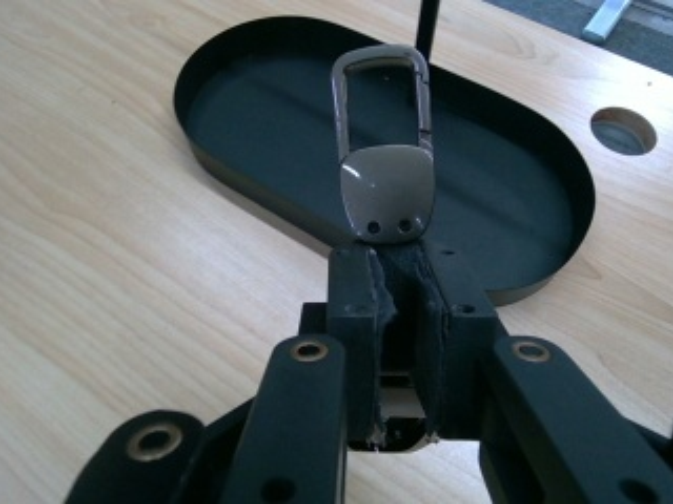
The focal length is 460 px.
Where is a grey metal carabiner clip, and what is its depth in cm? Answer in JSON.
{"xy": [385, 171], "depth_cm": 10.9}
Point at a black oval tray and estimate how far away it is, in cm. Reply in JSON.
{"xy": [253, 93], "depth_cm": 35.4}
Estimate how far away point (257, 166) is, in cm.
32.0
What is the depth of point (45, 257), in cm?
28.4
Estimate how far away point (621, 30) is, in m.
1.39
